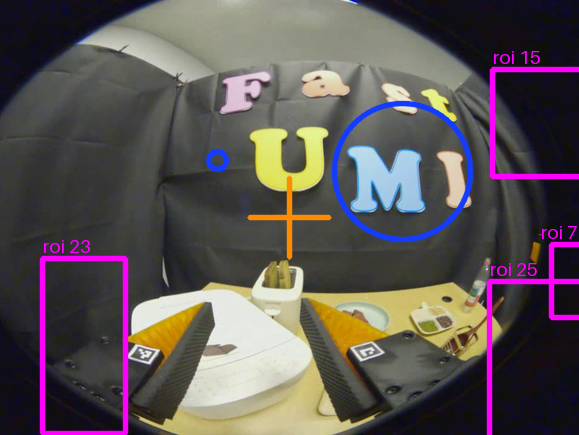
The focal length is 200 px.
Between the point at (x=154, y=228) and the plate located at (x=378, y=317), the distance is 42.5 inches.
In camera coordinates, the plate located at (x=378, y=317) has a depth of 18.8 inches.
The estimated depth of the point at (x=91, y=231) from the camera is 17.9 inches.
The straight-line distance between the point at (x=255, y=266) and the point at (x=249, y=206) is 12.0 inches.
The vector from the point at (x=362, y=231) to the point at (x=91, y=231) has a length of 44.5 inches.
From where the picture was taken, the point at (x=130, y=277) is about 25.0 inches away.
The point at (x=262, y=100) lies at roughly 32.2 inches from the camera.
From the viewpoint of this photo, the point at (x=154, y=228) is 32.2 inches away.
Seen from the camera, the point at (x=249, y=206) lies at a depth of 32.4 inches.
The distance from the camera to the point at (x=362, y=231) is 29.8 inches.
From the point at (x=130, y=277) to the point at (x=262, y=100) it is 47.5 inches.
